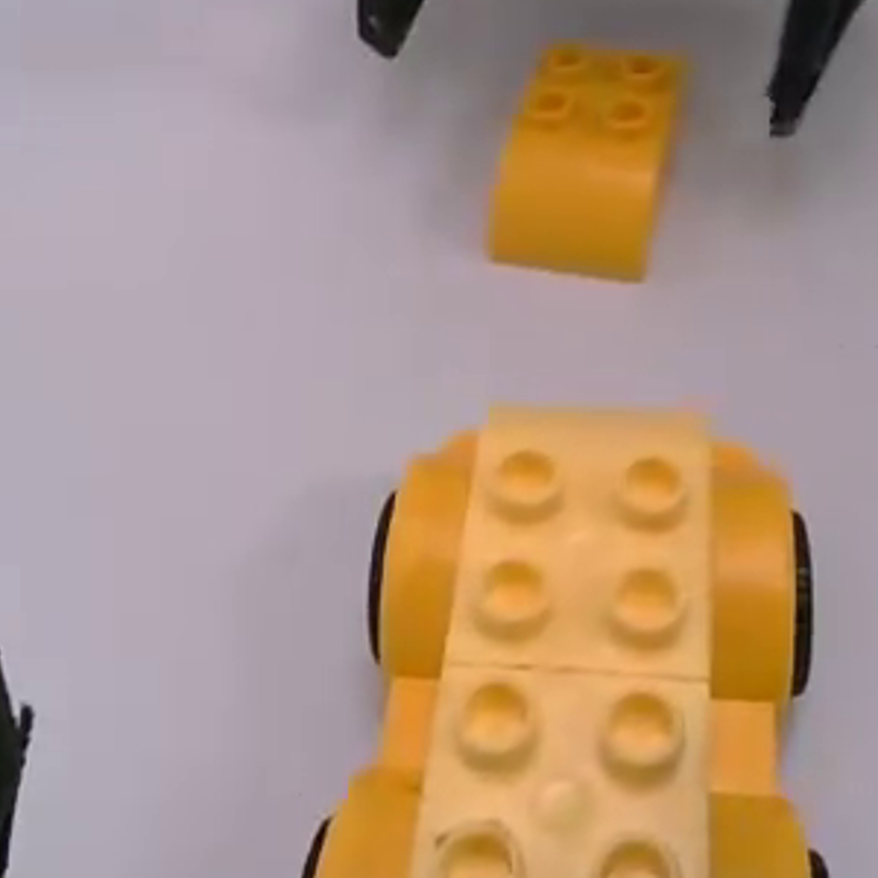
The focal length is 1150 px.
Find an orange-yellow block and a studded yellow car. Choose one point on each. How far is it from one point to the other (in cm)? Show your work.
Orange-yellow block: pixel (598, 115), depth ≈ 22.9 cm
Studded yellow car: pixel (589, 621), depth ≈ 13.9 cm
Gap in the image plane ≈ 7.6 cm
Depth gap = 22.9 − 13.9 = 9.0 cm
Distance = √(gap in the image plane² + depth gap²) = √(7.6² + 9.0²) = 11.8 cm
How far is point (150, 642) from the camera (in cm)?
17.9
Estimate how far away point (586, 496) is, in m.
0.150
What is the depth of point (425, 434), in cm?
20.5
